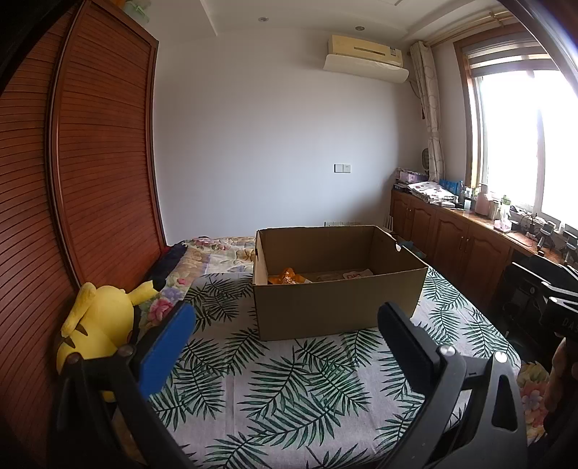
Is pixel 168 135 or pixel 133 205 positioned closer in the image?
pixel 133 205

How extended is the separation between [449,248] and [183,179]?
247.7 centimetres

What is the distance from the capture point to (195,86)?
166.2cm

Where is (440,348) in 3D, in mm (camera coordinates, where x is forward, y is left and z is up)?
(63, -59, -42)

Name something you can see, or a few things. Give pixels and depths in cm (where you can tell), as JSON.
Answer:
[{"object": "orange snack packet", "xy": [287, 276], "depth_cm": 52.8}, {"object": "paler packet", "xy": [356, 275]}, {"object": "leaf-print cover", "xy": [289, 390], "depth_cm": 26.7}, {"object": "cardboard box", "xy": [338, 285], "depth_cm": 32.2}, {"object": "wooden wardrobe", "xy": [90, 162]}, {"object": "yellow plush toy", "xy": [98, 325]}]

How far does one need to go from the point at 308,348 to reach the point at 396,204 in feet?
7.21

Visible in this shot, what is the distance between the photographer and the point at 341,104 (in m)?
1.87

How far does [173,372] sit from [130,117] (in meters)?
1.13

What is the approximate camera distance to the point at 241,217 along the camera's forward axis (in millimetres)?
2226

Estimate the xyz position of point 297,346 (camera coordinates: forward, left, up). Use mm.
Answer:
(350, -16, -183)

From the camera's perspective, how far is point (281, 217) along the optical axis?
2.27 metres

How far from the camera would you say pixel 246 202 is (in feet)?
7.13

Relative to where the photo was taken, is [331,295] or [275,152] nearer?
[331,295]

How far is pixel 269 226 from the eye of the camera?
229.2 cm

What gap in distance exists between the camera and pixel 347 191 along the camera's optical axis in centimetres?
221.3

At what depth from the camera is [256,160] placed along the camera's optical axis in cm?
202.6

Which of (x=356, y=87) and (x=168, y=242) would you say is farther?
(x=168, y=242)

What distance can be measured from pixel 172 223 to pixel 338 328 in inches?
89.37
